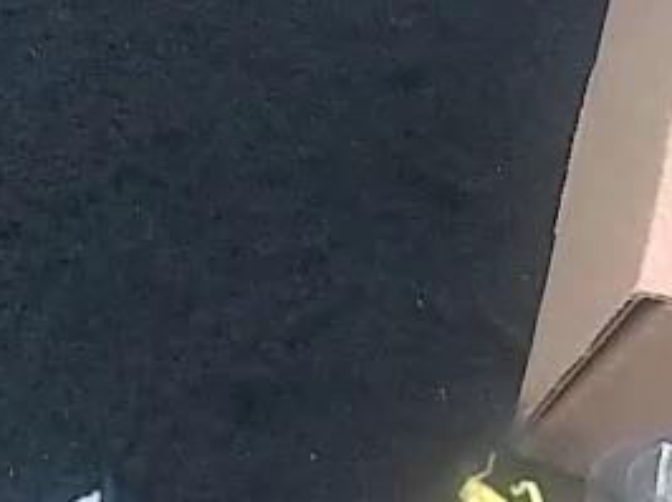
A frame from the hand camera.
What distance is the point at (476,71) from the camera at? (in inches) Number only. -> 10.4
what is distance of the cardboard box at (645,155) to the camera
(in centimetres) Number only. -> 19.4
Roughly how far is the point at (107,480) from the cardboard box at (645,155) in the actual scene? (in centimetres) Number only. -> 10.3
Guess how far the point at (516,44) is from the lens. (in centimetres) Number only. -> 27.2
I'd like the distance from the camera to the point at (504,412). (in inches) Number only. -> 8.3
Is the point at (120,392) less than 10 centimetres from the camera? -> nope
